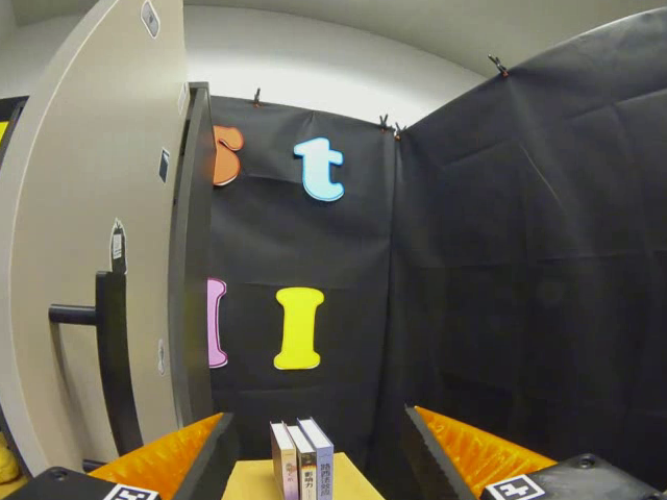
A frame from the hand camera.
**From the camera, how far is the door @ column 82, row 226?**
5.5 inches from the camera.

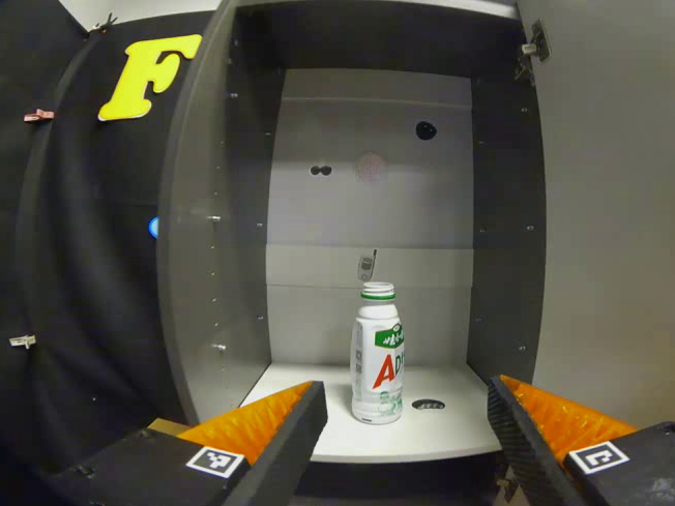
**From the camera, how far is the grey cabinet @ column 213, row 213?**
14.1 inches from the camera.

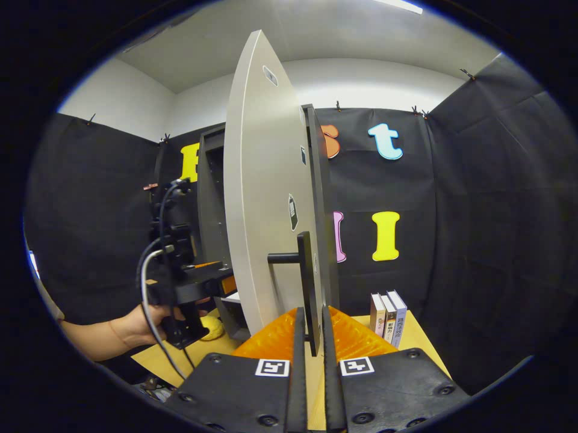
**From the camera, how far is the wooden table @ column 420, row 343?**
16.5 inches from the camera.

